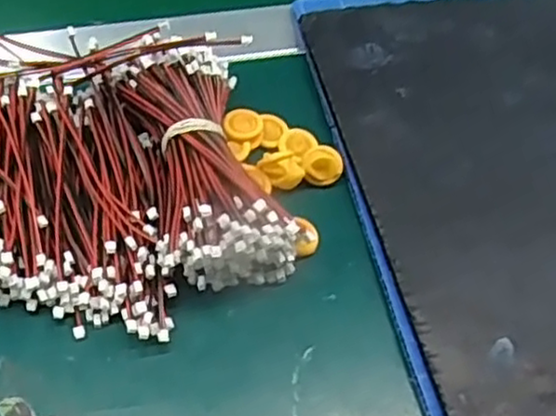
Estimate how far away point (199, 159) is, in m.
0.30
